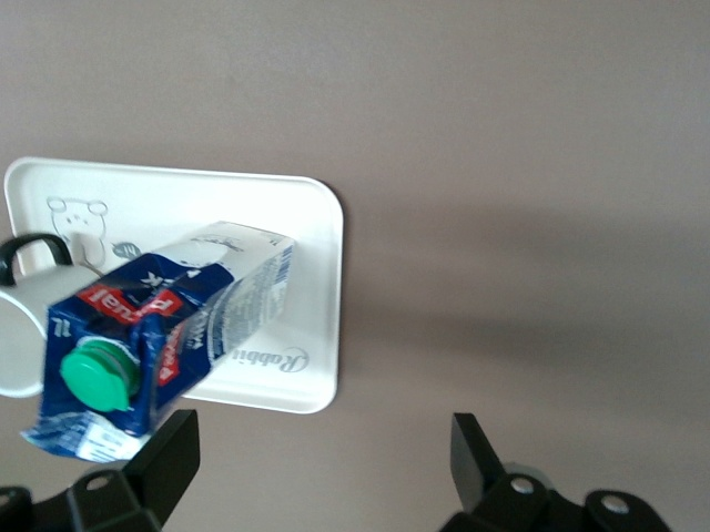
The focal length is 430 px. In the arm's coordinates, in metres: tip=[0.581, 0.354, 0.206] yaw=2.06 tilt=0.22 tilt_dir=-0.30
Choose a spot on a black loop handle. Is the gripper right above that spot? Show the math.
Black loop handle: pixel (58, 246)
Where the gripper would land: (381, 272)
Error right in the picture ≈ -0.282 m
Error up in the picture ≈ 0.022 m
Picture right, in the arm's axes = (cos(yaw), sin(yaw)) = (cos(2.06), sin(2.06)) = (-0.470, 0.883)
Picture up, in the arm's axes = (-sin(yaw), cos(yaw)) = (-0.883, -0.470)
Move = error right × picture right + error up × picture up = -0.282 × (-0.470, 0.883) + 0.022 × (-0.883, -0.470) = (0.113, -0.259) m
Target = tip + move = (0.581, 0.354) + (0.113, -0.259) = (0.694, 0.095) m
Length of the move = √(0.113² + (-0.259)²) = 0.283 m
Lined up (within 0.02 m)? 0.283 ≥ 0.02, so no
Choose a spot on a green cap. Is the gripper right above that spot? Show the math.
Green cap: pixel (97, 370)
Where the gripper would land: (381, 272)
Error right in the picture ≈ -0.104 m
Error up in the picture ≈ 0.011 m (as if seen from straight overhead; perspective puts the point's pixel below the landing spot)
Picture right, in the arm's axes = (cos(yaw), sin(yaw)) = (cos(2.06), sin(2.06)) = (-0.470, 0.883)
Picture up, in the arm's axes = (-sin(yaw), cos(yaw)) = (-0.883, -0.470)
Move = error right × picture right + error up × picture up = -0.104 × (-0.470, 0.883) + 0.011 × (-0.883, -0.470) = (0.039, -0.097) m
Target = tip + move = (0.581, 0.354) + (0.039, -0.097) = (0.620, 0.257) m
Length of the move = √(0.039² + (-0.097)²) = 0.105 m
Lined up (within 0.02 m)? 0.105 ≥ 0.02, so no
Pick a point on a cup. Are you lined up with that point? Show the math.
Cup: pixel (28, 296)
Where the gripper would land: (381, 272)
Error right in the picture ≈ -0.265 m
Error up in the picture ≈ -0.005 m
Picture right, in the arm's axes = (cos(yaw), sin(yaw)) = (cos(2.06), sin(2.06)) = (-0.470, 0.883)
Picture up, in the arm's axes = (-sin(yaw), cos(yaw)) = (-0.883, -0.470)
Move = error right × picture right + error up × picture up = -0.265 × (-0.470, 0.883) + (-0.005) × (-0.883, -0.470) = (0.129, -0.232) m
Target = tip + move = (0.581, 0.354) + (0.129, -0.232) = (0.710, 0.122) m
Length of the move = √(0.129² + (-0.232)²) = 0.265 m
Lined up (within 0.02 m)? 0.265 ≥ 0.02, so no
